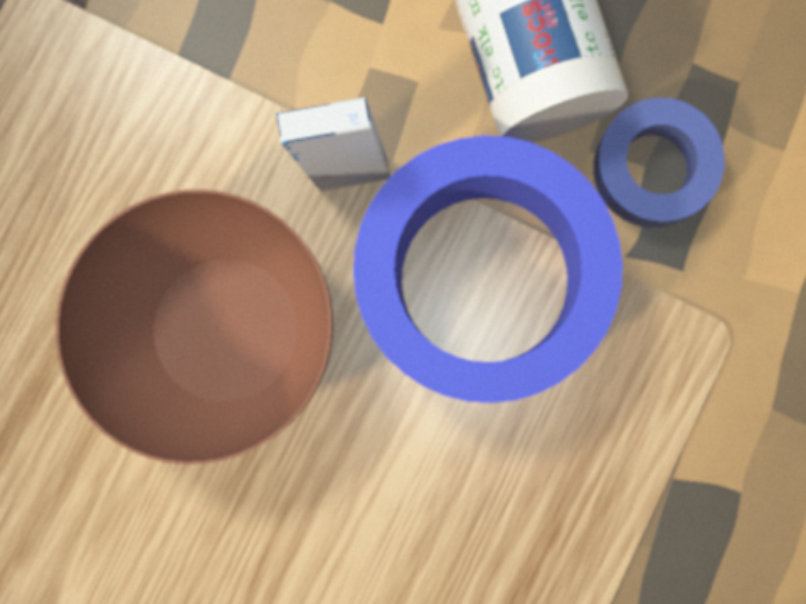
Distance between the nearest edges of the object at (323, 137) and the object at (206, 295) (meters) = 0.021
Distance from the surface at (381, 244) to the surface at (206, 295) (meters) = 0.094
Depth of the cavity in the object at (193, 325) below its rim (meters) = 0.045
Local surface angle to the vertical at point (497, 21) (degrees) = 51
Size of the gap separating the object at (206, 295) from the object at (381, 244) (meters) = 0.010
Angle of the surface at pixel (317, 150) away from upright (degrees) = 0
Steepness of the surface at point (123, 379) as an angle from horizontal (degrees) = 57
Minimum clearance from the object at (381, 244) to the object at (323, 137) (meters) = 0.010
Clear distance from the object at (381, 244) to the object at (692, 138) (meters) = 0.012
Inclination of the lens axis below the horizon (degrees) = 84
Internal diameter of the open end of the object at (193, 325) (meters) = 0.107
